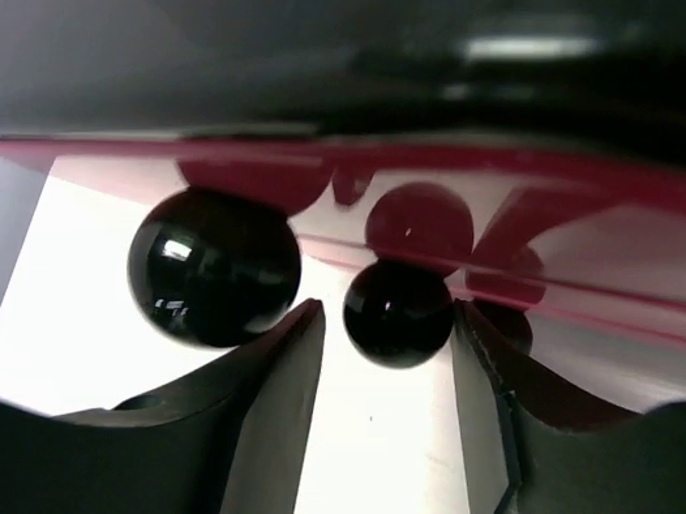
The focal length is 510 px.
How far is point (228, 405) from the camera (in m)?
0.08
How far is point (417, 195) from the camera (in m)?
0.06
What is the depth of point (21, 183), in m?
0.60
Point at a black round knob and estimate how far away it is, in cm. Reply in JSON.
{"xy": [215, 258], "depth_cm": 8.4}
